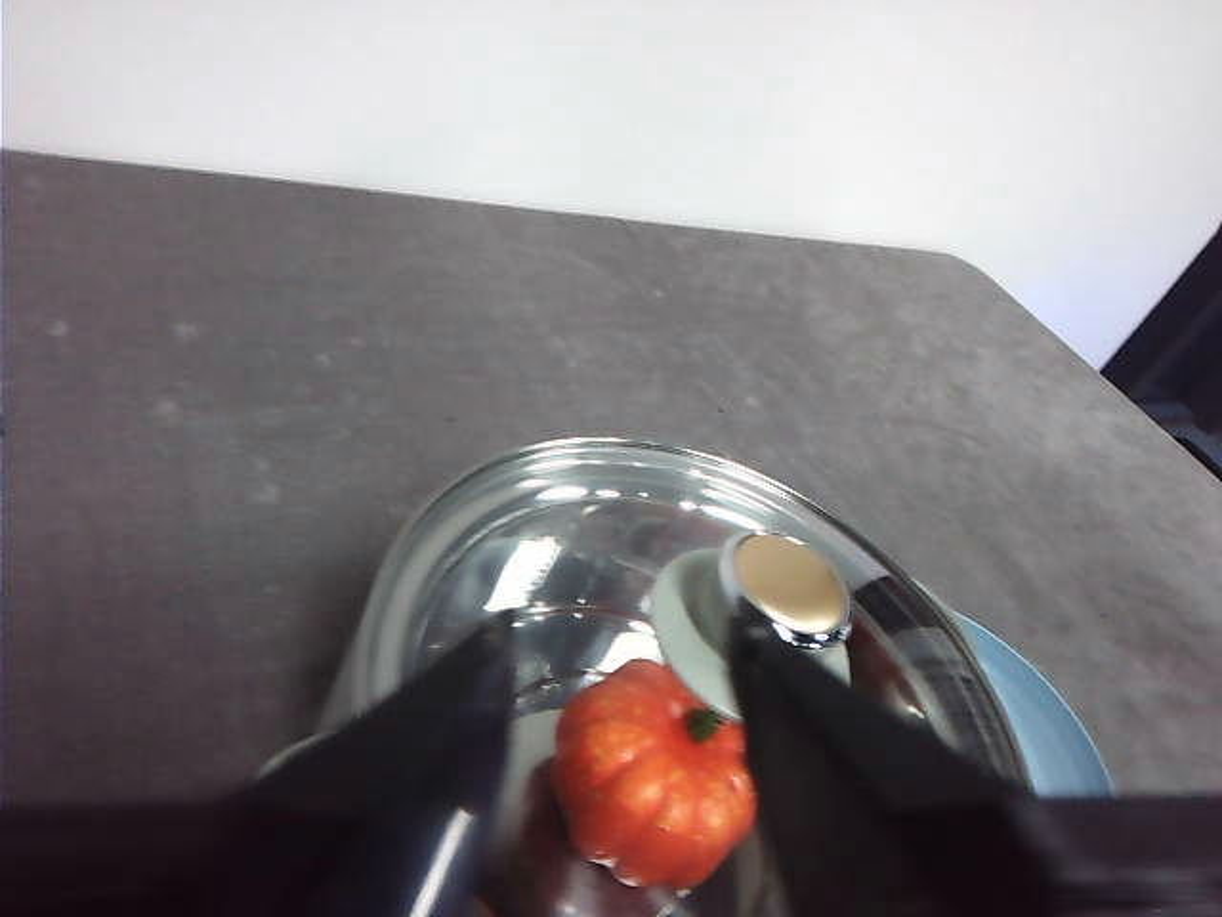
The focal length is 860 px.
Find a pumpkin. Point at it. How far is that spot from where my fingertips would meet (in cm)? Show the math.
Where the fingertips would meet: at (624, 635), depth ~ 13.3 cm
Pumpkin: at (655, 791), depth ~ 30.1 cm
Ahead = object depth - fingertip depth = 30.1 - 13.3 = 16.8 cm
Right of the fingertips ~ 1.1 cm
Down from the fingertips ~ 8.8 cm
Straight-line distance = sqrt(ahead**2 + right**2 + down**2) = sqrt(16.8**2 + 1.1**2 + 8.8**2) = 19.0 cm
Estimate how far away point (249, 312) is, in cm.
58.3
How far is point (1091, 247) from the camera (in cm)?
126.4
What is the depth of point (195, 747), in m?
0.363
